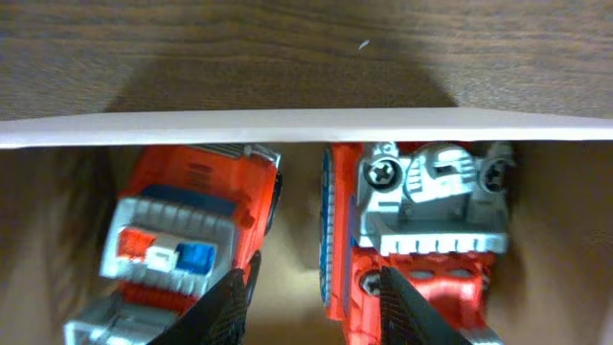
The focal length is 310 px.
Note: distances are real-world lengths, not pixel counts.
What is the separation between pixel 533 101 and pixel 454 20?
0.204 ft

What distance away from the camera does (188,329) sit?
0.06 meters

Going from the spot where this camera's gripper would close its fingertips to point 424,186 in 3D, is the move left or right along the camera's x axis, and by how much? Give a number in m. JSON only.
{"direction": "right", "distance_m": 0.043}

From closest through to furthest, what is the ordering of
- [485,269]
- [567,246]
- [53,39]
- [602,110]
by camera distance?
[567,246], [485,269], [53,39], [602,110]

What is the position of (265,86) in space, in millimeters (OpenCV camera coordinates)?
(-19, -43, 156)

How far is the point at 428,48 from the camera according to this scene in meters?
0.16

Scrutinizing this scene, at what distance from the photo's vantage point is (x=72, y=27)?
5.73 inches

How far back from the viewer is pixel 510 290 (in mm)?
119

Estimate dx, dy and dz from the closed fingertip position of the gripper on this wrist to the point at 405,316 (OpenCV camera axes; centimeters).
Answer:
(2.3, -0.2, -2.5)

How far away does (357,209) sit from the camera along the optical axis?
118 mm

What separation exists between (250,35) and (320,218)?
9.8 cm

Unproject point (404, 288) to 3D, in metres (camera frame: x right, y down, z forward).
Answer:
(0.025, 0.029, 0.077)

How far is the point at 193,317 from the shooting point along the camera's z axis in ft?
0.21

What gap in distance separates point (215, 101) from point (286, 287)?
0.11 metres

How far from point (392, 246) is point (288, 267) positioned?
0.286 feet

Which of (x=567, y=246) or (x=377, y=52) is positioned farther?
(x=377, y=52)

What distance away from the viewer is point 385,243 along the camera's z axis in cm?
10.8

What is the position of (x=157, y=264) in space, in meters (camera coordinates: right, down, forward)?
(-0.046, 0.029, 0.098)

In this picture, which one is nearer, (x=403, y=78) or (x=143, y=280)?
(x=143, y=280)

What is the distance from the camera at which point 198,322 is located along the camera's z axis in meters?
0.06

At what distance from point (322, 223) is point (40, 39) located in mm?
161

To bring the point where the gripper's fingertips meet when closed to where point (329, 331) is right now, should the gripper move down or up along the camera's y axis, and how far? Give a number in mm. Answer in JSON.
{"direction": "down", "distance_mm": 64}

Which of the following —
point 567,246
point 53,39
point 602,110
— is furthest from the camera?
point 602,110

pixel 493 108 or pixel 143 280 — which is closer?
pixel 143 280

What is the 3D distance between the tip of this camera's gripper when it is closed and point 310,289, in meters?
0.10

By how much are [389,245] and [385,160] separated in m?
0.03

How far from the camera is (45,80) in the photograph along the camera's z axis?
150 millimetres
